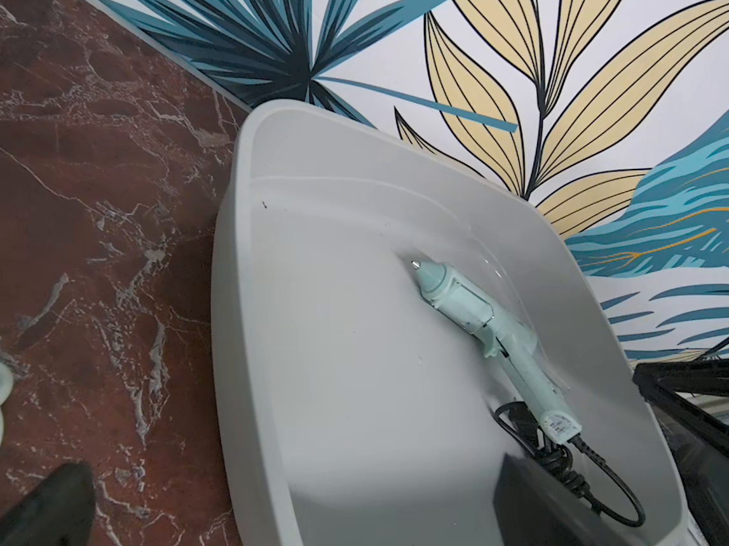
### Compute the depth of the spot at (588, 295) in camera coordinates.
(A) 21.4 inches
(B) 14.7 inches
(A)

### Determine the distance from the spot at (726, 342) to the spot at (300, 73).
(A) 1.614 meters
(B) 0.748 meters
(B)

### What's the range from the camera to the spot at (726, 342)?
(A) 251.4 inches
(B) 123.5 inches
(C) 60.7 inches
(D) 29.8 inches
(D)

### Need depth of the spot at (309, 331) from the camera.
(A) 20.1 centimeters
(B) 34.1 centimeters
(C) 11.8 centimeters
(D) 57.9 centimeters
(B)

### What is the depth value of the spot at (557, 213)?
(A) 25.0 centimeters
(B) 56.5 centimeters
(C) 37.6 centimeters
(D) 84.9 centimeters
(B)

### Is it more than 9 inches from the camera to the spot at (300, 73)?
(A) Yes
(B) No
(A)

